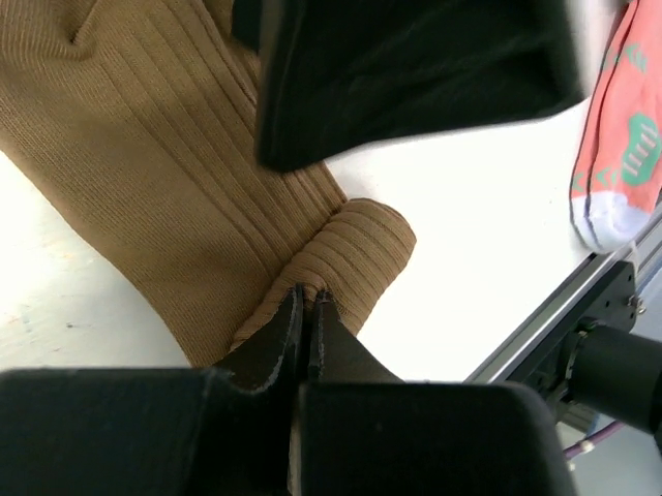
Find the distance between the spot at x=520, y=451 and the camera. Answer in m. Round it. 0.03 m.
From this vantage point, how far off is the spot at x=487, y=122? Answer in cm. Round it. 9 cm.
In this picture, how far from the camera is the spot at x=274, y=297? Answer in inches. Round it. 6 in.
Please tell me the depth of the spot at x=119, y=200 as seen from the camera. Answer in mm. 124 mm.
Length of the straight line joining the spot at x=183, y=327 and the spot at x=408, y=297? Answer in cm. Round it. 12 cm.
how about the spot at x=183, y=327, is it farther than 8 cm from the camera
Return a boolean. True
